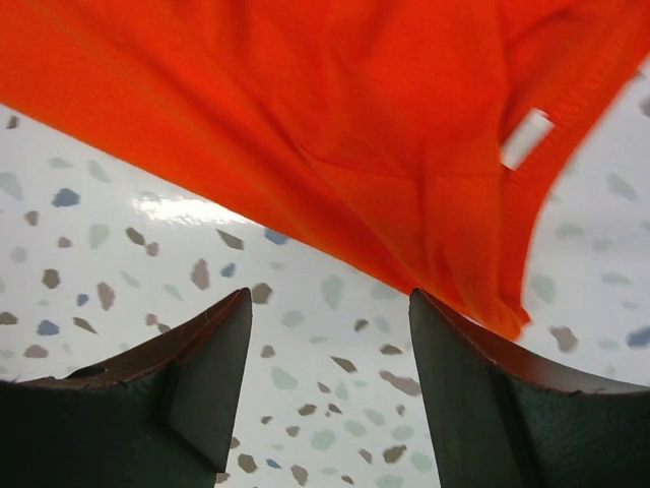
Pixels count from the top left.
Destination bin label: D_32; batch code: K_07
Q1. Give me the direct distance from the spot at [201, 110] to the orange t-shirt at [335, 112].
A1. 7.1 centimeters

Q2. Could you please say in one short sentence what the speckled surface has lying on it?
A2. A piece of orange cloth is lying on the speckled surface.

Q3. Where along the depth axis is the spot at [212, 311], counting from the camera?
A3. 11.8 centimeters

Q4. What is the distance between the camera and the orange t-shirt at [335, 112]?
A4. 19.7 centimeters

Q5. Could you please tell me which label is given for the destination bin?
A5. The destination bin label is D_32.

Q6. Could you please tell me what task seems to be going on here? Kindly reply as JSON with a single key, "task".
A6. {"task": "picking up or handling a piece of fabric with a gripper"}

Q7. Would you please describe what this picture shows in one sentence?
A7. A bright orange piece of fabric with a small white tag lies on a white speckled surface, with two dark gripper fingers reaching in from the bottom of the view.

